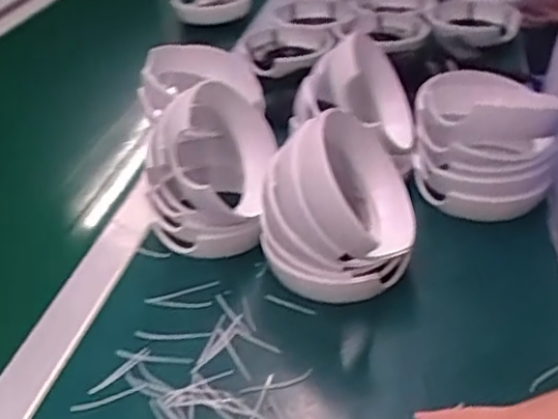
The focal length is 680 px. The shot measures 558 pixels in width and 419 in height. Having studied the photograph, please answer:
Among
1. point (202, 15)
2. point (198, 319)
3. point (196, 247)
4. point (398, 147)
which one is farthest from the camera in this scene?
point (202, 15)

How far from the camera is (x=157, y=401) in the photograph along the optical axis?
44.3 centimetres

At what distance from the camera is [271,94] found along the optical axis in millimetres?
800

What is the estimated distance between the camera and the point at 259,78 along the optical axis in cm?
86.0

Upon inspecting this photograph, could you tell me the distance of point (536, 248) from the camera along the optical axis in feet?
1.89

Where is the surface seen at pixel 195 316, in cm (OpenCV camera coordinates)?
(-6.4, 8.1, 51.2)

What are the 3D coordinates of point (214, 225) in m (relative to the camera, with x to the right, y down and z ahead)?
(-0.052, 0.013, 0.551)

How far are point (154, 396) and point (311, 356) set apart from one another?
0.11 meters

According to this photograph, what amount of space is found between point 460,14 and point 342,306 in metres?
0.67

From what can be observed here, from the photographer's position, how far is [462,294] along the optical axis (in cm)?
53.6

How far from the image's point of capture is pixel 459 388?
44.9 centimetres

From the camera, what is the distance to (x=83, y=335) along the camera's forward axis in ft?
1.66

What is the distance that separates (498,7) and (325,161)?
708 millimetres

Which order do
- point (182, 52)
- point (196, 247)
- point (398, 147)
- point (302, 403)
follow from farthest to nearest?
point (182, 52)
point (398, 147)
point (196, 247)
point (302, 403)

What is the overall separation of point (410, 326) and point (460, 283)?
0.07 metres

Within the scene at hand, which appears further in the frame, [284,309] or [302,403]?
[284,309]

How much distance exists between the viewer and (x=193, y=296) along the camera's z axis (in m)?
0.53

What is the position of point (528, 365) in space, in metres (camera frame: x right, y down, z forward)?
(0.168, 0.105, 0.468)

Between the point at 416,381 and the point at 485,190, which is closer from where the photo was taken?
the point at 416,381

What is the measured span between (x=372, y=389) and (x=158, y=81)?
1.352 feet

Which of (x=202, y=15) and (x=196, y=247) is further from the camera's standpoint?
(x=202, y=15)

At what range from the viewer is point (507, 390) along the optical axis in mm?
450

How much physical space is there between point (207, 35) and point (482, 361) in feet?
2.49
